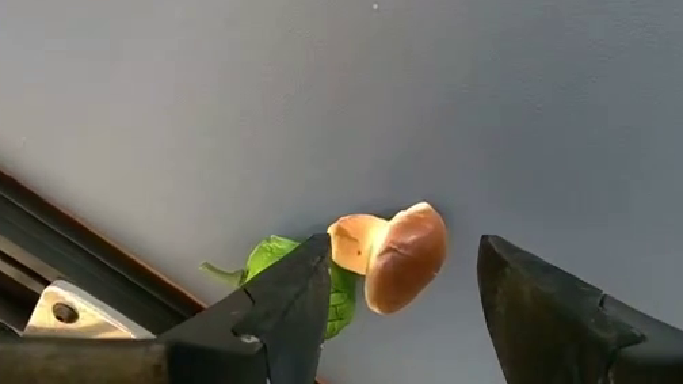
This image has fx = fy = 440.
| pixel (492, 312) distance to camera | 9.7 centimetres |
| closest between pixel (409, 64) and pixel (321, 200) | pixel (409, 64) |
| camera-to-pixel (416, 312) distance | 15.5 centimetres |
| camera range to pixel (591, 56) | 9.6 centimetres |
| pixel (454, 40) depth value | 10.0 centimetres |
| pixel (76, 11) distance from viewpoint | 11.5 centimetres |
